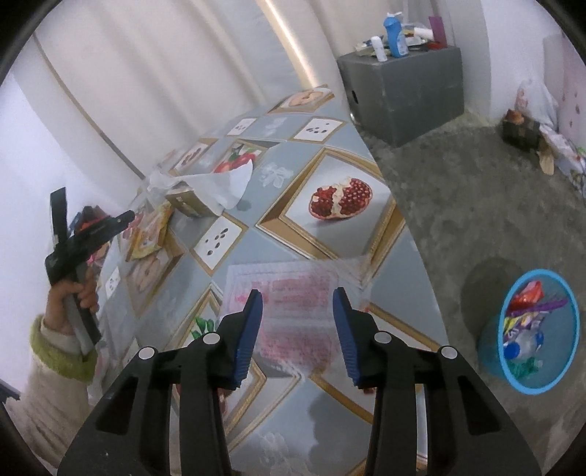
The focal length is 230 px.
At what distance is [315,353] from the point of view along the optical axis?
141 mm

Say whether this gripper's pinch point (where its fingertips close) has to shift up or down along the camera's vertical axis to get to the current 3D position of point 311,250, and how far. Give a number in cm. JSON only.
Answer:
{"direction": "up", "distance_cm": 3.1}

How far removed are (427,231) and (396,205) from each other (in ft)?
1.774

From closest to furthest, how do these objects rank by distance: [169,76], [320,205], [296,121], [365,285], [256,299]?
1. [256,299]
2. [365,285]
3. [320,205]
4. [296,121]
5. [169,76]

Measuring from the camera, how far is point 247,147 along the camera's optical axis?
326 mm

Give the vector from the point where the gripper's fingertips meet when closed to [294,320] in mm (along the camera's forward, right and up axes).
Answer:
(30, -5, -20)

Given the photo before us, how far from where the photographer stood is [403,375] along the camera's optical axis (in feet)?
0.210

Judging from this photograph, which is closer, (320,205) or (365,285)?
(365,285)

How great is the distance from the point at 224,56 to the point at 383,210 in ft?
3.538

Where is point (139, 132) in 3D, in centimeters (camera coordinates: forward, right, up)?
(91.6, -88.8, 61.7)

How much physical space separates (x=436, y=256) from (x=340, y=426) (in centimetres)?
60.5

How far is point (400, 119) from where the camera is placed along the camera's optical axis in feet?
2.488

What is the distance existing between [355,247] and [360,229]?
0.017 m

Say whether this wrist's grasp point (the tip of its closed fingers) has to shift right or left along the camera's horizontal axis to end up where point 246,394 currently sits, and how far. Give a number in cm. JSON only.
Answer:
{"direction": "left", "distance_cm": 4.0}

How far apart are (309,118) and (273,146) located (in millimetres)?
72

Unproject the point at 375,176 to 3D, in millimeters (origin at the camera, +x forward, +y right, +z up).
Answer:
(205, 74, 65)

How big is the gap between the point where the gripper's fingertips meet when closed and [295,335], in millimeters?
37

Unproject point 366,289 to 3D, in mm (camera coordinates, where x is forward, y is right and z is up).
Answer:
(151, 47, -32)

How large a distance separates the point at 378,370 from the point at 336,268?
101 mm

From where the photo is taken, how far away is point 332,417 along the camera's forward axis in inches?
4.41

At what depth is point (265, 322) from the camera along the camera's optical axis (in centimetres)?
16.7

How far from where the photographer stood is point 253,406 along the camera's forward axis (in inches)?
5.18

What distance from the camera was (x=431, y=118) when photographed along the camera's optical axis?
78.5cm

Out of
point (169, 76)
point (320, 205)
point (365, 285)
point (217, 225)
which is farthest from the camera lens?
point (169, 76)

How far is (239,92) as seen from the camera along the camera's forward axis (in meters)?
0.898

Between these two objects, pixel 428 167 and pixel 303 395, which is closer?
pixel 303 395
